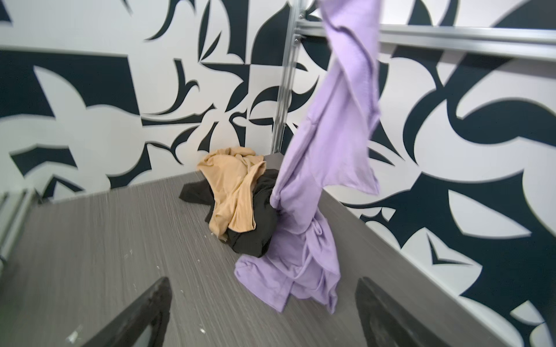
**In which direction and by how much should the end effector translate sideways to align with the black garment seen at (252, 237), in centimeters?**
left: 2.0 centimeters

**After a 40 centimeters push forward along its pointing axis, is the end effector still shy of the black garment seen at (252, 237)?**
no

